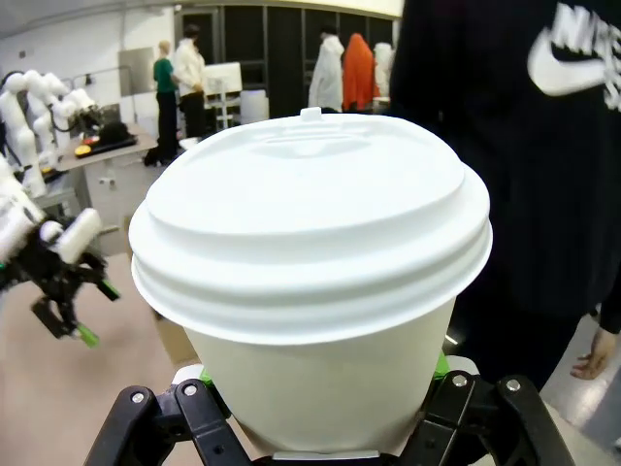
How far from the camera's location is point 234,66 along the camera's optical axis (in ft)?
15.150

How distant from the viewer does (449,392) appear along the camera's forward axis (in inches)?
3.51

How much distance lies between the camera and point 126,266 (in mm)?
743

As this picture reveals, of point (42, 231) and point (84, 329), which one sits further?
point (84, 329)

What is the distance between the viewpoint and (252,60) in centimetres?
578.4

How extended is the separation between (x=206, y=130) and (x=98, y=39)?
2909mm

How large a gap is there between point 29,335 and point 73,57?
5.858m

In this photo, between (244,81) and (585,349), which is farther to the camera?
(244,81)

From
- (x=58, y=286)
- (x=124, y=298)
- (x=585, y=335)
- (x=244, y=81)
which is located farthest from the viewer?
(x=244, y=81)

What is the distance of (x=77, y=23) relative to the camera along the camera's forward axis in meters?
3.984

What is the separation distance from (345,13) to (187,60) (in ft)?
12.847

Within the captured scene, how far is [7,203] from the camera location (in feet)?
1.032

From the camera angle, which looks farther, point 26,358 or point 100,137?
point 100,137

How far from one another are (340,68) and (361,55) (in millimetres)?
640

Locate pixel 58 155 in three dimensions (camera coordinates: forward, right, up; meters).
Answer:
(2.303, -2.049, 0.699)

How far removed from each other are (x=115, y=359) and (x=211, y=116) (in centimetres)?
446.4

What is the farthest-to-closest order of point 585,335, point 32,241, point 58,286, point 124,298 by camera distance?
point 585,335, point 124,298, point 58,286, point 32,241

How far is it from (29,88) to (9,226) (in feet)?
6.269

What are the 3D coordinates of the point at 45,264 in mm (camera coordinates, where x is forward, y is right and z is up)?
(357, -335, -29)

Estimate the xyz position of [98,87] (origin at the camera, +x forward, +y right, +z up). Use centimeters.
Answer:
(473.3, -351.5, 255.1)

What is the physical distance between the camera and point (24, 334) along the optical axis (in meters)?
0.523

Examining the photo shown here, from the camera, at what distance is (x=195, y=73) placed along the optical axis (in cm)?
364.6

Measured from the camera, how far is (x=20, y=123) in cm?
135.5
